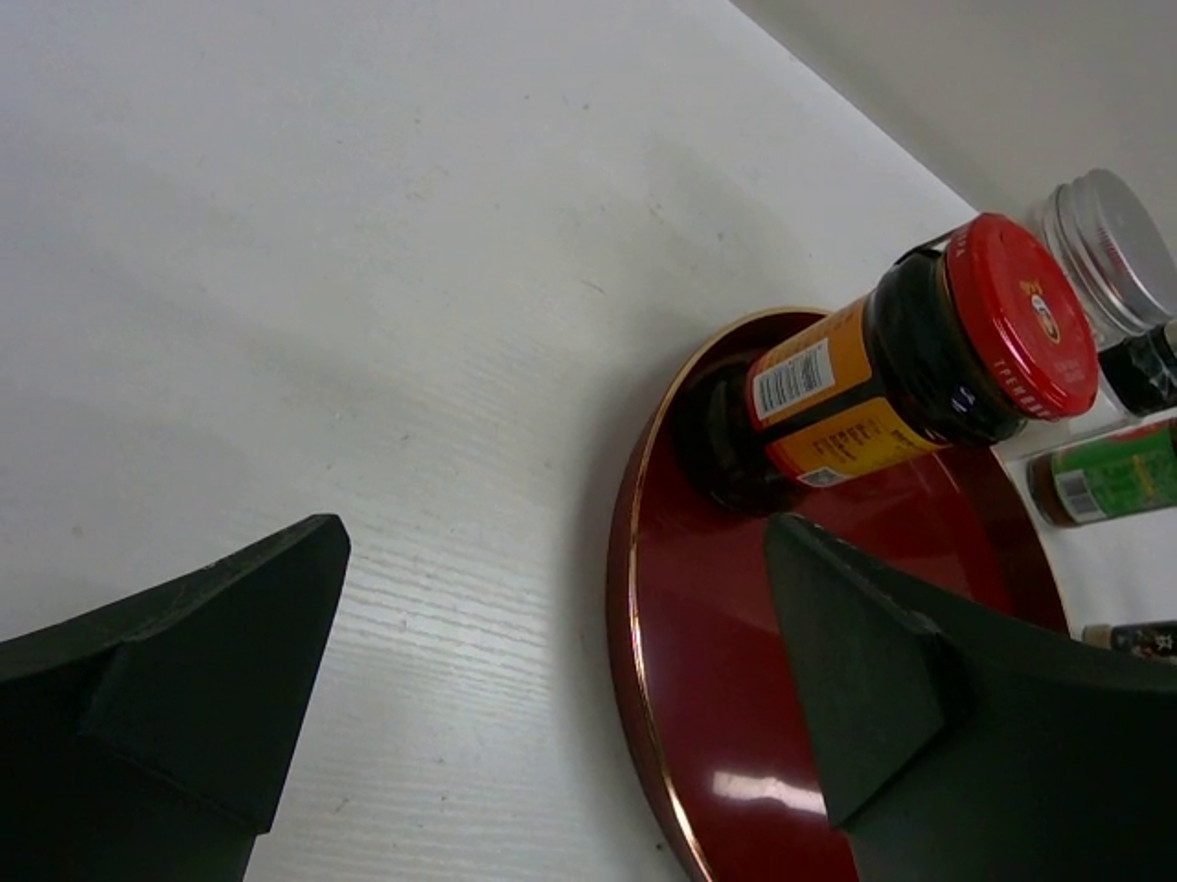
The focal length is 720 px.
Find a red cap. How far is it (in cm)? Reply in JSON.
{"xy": [1019, 311], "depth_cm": 20.1}
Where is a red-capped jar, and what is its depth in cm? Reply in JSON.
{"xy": [966, 348], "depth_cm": 20.0}
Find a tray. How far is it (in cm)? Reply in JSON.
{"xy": [712, 724], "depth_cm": 26.6}
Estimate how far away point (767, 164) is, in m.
0.42
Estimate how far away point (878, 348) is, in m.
0.22
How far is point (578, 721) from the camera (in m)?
0.24
